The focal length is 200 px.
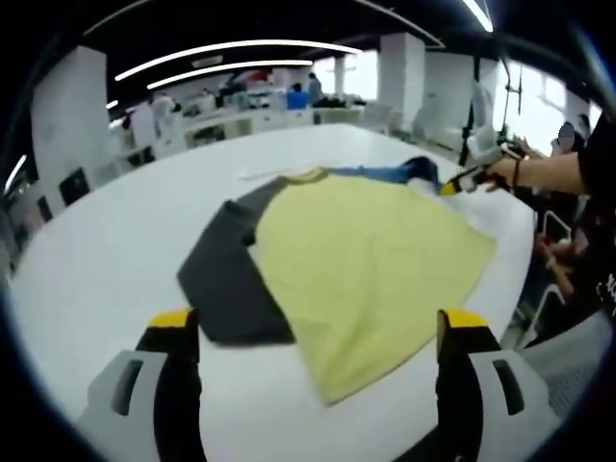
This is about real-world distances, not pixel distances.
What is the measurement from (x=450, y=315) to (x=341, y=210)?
282 mm

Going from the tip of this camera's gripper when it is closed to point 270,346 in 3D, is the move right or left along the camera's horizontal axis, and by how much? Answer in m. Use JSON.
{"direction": "left", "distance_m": 0.040}

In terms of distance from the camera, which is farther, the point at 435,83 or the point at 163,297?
the point at 435,83

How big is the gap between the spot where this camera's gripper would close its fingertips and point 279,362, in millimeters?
85

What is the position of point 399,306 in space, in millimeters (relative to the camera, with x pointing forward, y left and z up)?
(198, -92, -87)

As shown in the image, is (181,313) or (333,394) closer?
(181,313)

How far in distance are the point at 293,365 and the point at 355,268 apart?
137 mm

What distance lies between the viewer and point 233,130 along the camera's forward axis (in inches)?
152.44

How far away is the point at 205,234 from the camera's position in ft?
0.951

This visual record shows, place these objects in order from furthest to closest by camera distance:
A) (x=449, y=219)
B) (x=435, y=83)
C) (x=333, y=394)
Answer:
(x=435, y=83), (x=449, y=219), (x=333, y=394)

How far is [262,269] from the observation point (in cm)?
24.1

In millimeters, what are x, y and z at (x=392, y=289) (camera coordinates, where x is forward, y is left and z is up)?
(217, -88, -72)

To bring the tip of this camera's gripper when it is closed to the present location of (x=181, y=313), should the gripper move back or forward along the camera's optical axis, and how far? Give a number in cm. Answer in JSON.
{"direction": "back", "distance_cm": 4.1}

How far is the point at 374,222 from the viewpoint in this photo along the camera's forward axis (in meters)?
0.321

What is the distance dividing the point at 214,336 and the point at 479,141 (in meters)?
0.507

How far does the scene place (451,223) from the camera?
1.040 feet

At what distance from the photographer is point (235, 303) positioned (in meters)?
0.198

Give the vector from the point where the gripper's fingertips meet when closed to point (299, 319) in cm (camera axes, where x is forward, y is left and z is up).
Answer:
(6.4, 1.3, -4.1)

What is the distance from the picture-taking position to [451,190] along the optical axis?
382 mm

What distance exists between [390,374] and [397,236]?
0.666 ft

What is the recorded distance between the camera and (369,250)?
0.885 feet

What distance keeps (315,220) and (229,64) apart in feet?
21.183

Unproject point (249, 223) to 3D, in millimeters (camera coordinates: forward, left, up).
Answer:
(319, 107, 4)

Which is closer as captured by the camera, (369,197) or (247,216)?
(247,216)

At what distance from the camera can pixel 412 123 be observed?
3.257 metres

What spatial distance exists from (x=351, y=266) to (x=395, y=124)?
394.3cm

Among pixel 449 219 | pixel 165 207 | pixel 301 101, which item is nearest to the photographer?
pixel 449 219
